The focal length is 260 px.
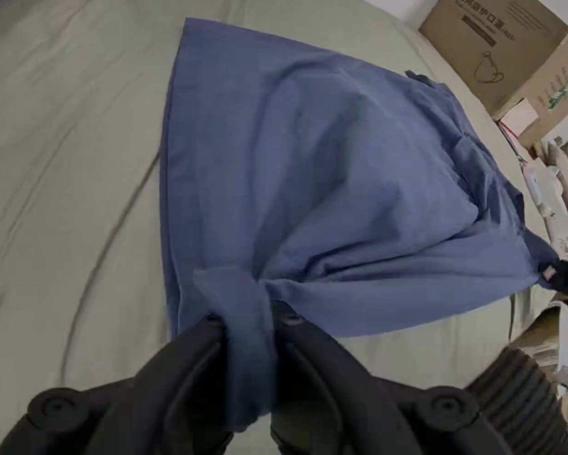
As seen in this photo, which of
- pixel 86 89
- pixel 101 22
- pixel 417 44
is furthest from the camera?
pixel 417 44

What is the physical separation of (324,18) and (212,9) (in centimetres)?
26.3

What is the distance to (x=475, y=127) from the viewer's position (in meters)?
0.499

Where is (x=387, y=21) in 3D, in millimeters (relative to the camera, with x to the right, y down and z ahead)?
(400, -712, 689)

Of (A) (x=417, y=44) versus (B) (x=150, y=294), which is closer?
(B) (x=150, y=294)

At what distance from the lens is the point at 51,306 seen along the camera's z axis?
0.106 meters

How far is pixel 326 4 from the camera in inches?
19.75

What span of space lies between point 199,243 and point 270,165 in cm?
8.8

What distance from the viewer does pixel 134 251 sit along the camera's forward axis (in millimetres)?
140

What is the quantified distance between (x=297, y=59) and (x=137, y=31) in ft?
0.675

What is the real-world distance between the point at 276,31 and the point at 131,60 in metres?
0.230

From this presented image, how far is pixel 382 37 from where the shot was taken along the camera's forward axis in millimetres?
521

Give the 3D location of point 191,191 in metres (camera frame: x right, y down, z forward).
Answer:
(-0.065, -0.025, 0.173)

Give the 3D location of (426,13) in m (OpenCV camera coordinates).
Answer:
(0.723, -0.969, 0.831)

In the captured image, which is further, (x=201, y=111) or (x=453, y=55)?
(x=453, y=55)

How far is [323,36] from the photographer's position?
370mm

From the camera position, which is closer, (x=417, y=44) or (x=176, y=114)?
(x=176, y=114)

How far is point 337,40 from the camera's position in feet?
1.267

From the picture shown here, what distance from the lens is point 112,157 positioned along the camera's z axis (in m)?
0.155

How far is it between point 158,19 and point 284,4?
292mm

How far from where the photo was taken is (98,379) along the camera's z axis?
0.104 metres

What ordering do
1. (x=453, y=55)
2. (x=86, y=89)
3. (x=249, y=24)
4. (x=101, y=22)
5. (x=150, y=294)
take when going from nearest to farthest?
1. (x=150, y=294)
2. (x=86, y=89)
3. (x=101, y=22)
4. (x=249, y=24)
5. (x=453, y=55)

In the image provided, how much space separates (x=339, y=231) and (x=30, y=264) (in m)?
0.216
